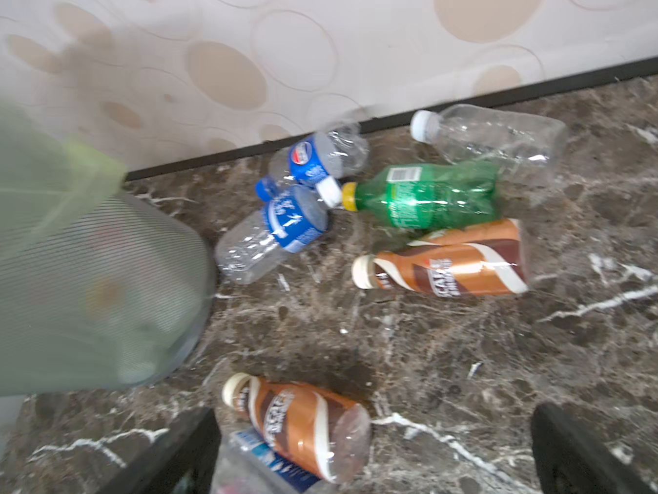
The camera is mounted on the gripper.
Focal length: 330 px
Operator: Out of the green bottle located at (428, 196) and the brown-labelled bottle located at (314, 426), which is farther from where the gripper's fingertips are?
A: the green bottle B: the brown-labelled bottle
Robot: A
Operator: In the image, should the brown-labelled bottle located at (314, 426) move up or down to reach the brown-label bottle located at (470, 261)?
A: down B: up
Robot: B
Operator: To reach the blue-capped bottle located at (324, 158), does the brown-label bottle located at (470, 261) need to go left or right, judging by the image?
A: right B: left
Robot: B
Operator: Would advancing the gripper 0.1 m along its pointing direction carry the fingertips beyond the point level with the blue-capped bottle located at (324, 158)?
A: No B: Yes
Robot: A
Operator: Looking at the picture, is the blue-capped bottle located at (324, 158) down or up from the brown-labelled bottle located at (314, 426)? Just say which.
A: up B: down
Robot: A
